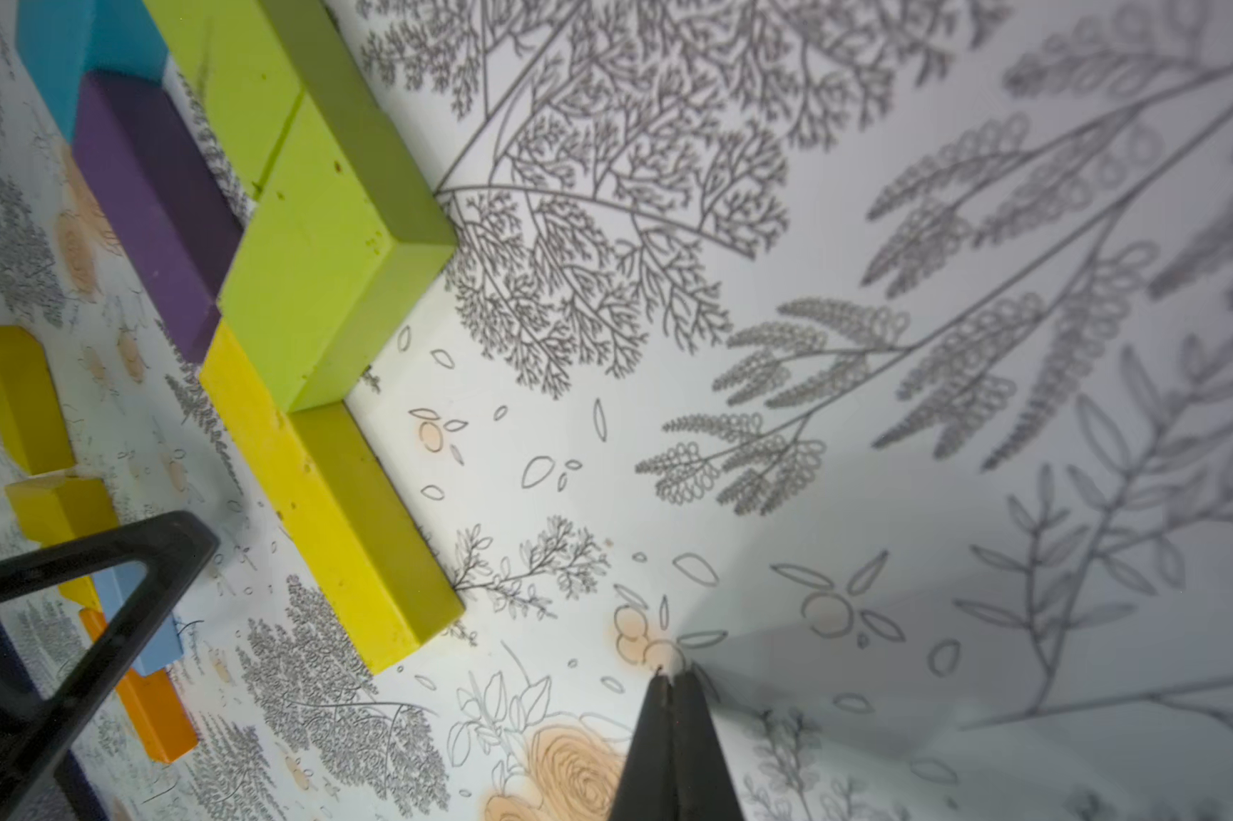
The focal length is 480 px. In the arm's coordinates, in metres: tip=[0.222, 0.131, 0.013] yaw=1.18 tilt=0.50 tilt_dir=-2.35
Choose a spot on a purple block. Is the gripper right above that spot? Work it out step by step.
Purple block: at (139, 158)
Going straight down, the gripper lands at: (678, 683)
Gap right in the image ~ -0.137 m
Gap up in the image ~ 0.101 m
Image right, in the arm's axes = (cos(yaw), sin(yaw)) = (cos(1.18), sin(1.18)) = (0.381, 0.925)
Image up, in the arm's axes = (-sin(yaw), cos(yaw)) = (-0.925, 0.381)
Move = gap right * image right + gap up * image up = -0.137 * (0.381, 0.925) + 0.101 * (-0.925, 0.381) = (-0.146, -0.088) m
Goal = tip + move = (0.222, 0.131) + (-0.146, -0.088) = (0.076, 0.043) m
Distance to move = sqrt((-0.146)**2 + (-0.088)**2) = 0.170 m
Lined up (within 0.02 m)? 0.170 >= 0.02, so no
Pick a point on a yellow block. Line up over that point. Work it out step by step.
Yellow block: at (348, 523)
Going straight down, the gripper lands at: (678, 683)
Gap right in the image ~ -0.080 m
Gap up in the image ~ 0.023 m
Image right, in the arm's axes = (cos(yaw), sin(yaw)) = (cos(1.18), sin(1.18)) = (0.381, 0.925)
Image up, in the arm's axes = (-sin(yaw), cos(yaw)) = (-0.925, 0.381)
Move = gap right * image right + gap up * image up = -0.080 * (0.381, 0.925) + 0.023 * (-0.925, 0.381) = (-0.052, -0.065) m
Goal = tip + move = (0.222, 0.131) + (-0.052, -0.065) = (0.170, 0.066) m
Distance to move = sqrt((-0.052)**2 + (-0.065)**2) = 0.083 m
Lined up to begin with (within 0.02 m)? 0.083 >= 0.02, so no
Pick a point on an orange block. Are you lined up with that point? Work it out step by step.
Orange block: at (148, 695)
Going straight down, the gripper lands at: (678, 683)
Gap right in the image ~ -0.309 m
Gap up in the image ~ -0.126 m
Image right, in the arm's axes = (cos(yaw), sin(yaw)) = (cos(1.18), sin(1.18)) = (0.381, 0.925)
Image up, in the arm's axes = (-sin(yaw), cos(yaw)) = (-0.925, 0.381)
Move = gap right * image right + gap up * image up = -0.309 * (0.381, 0.925) + (-0.126) * (-0.925, 0.381) = (-0.001, -0.334) m
Goal = tip + move = (0.222, 0.131) + (-0.001, -0.334) = (0.221, -0.203) m
Distance to move = sqrt((-0.001)**2 + (-0.334)**2) = 0.334 m
Lined up (within 0.02 m)? 0.334 >= 0.02, so no
